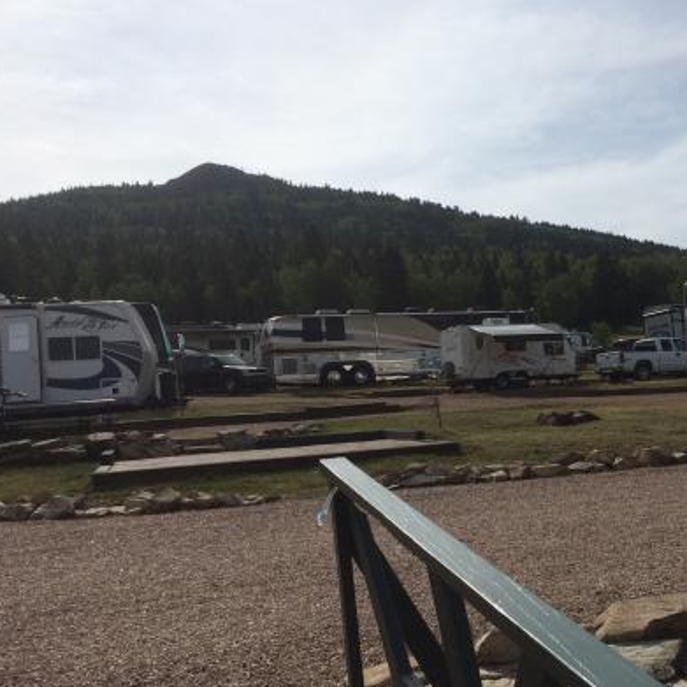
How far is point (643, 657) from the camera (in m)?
4.191
